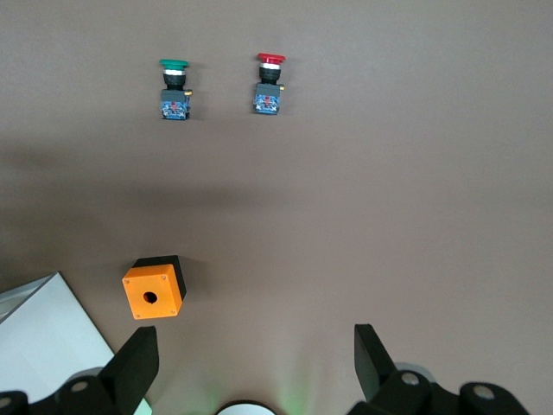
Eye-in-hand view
### Estimate how far from the lens the point at (524, 222) is.
21.8 in.

### Estimate how far from the lens the point at (301, 396) is.
27.1 in.

### Estimate how far from the lens the point at (351, 367) is.
26.1 in.

### Estimate how far from the lens the point at (228, 26) is.
17.7 in.

### Estimate how far from the lens the point at (205, 378) is.
26.3 in.

### Estimate how far from the lens the point at (76, 386) is.
4.0 in.

